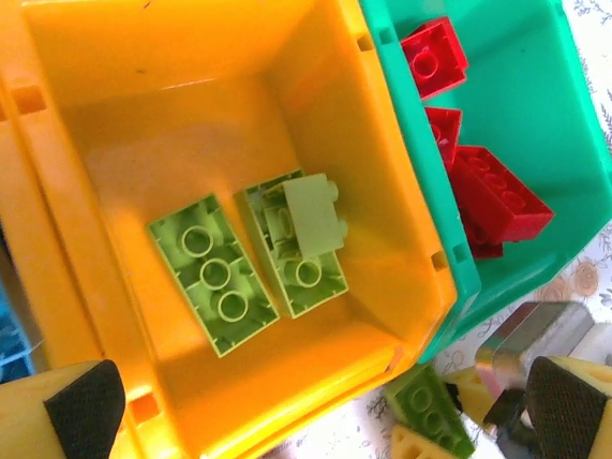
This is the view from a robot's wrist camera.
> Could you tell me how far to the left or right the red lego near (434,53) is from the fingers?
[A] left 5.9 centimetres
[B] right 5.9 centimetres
B
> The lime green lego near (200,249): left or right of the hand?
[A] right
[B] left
B
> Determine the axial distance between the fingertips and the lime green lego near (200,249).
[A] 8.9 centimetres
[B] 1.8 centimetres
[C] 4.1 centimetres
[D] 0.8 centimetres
A
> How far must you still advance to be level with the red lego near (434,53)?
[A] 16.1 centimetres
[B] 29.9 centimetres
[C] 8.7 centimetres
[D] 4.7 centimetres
A
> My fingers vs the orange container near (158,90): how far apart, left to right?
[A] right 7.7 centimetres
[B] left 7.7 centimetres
B
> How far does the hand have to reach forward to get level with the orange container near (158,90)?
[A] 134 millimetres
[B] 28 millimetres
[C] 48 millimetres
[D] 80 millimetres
A
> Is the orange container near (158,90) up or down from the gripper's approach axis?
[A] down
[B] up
B
